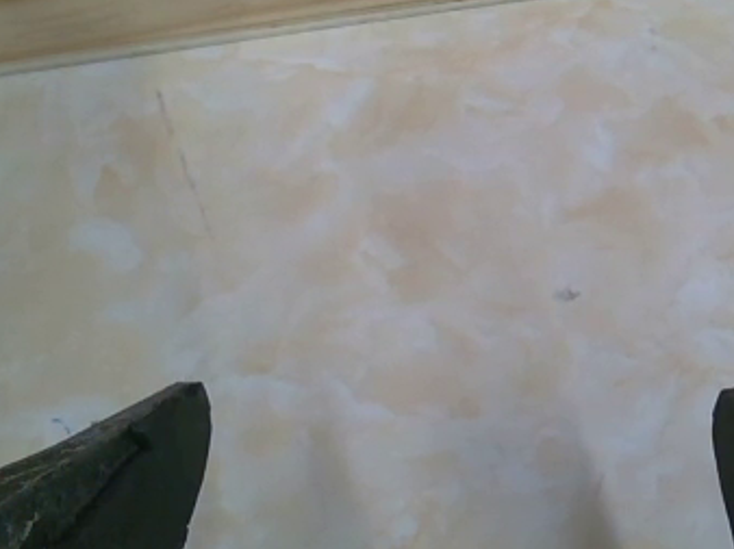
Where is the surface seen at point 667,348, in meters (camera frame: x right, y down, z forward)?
(0.081, 0.020, 0.221)

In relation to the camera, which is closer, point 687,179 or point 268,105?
point 687,179

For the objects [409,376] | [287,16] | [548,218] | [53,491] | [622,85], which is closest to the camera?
[53,491]

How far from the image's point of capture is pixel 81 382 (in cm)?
23.4

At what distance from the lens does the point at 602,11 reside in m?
0.296

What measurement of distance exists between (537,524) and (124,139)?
0.176 metres

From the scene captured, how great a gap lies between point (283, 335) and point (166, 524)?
10.3 cm

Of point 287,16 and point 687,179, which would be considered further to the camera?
point 287,16

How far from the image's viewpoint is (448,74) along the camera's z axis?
0.285 meters

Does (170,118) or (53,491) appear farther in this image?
(170,118)

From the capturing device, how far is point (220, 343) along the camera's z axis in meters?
0.237

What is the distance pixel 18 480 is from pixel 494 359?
0.142m

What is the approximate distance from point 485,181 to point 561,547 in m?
0.113

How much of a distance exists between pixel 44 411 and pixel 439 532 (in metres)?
0.108

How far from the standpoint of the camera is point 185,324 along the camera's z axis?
0.792 ft

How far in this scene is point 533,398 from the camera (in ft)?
0.714

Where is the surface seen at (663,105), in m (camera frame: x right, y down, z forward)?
(0.096, -0.055, 0.269)

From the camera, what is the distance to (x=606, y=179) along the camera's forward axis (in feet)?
0.835

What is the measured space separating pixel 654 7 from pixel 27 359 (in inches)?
9.16

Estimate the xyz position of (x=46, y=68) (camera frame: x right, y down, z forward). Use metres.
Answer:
(-0.106, -0.069, 0.302)

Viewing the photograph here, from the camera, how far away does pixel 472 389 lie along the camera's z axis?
0.221 m

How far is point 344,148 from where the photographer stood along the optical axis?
27.1 cm

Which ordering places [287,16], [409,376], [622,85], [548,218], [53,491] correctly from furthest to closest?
[287,16], [622,85], [548,218], [409,376], [53,491]
